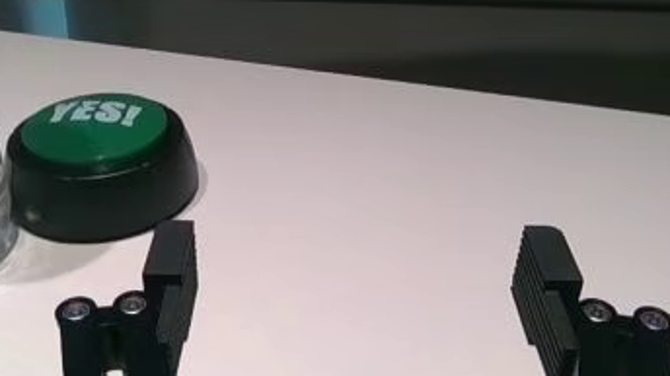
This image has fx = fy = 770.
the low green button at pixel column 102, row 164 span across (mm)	78
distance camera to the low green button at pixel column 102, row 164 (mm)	315
